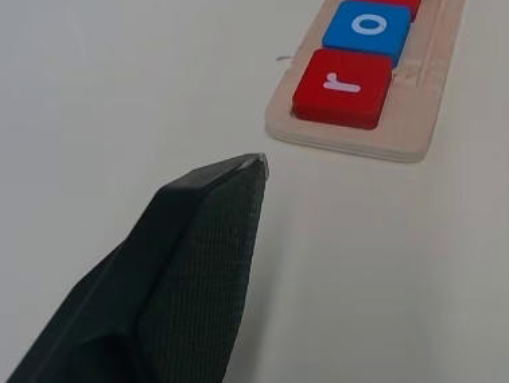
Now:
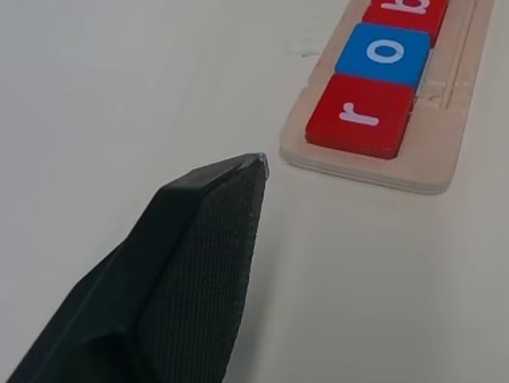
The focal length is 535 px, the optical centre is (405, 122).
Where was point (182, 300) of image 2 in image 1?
on the gripper
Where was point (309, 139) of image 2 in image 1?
[294, 113]
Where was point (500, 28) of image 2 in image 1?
[477, 15]
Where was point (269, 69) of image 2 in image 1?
[256, 54]
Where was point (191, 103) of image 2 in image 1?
[181, 85]
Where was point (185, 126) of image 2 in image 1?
[175, 105]
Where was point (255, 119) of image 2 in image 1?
[242, 98]
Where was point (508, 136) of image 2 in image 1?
[483, 110]
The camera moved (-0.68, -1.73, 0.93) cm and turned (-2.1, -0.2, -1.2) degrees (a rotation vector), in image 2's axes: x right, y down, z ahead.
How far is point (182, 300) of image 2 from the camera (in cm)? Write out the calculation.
Match in image 1: it moves with the camera, so can't triangulate
Depth by eye ≈ 6.6 cm
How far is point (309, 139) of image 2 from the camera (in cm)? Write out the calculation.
Match in image 1: (294, 113)
Lens distortion: small
Without the rotation = (294, 113) rotated by (2.1, 0.2, 1.2) degrees = (296, 91)
Shift in y = 91 - 139 = -48 px
Pixels from centre = 91 - 122 = -31 px
Depth = (focal length · move down - pixels from centre · move ahead) / shift = (535 · (-1.73) - (-31) · 0.93) / (-48) = (-925.55 - (-28.83)) / (-48) = -896.72 / (-48) = 18.7 cm
